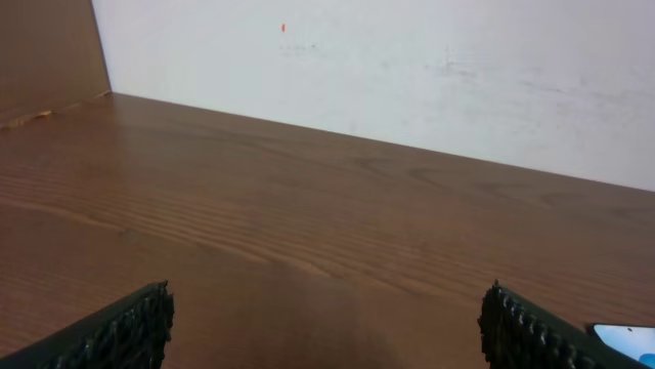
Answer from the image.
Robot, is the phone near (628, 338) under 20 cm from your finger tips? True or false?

False.

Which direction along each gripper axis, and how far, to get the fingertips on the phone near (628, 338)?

Right 26.3 cm, down 17.7 cm, forward 13.1 cm.

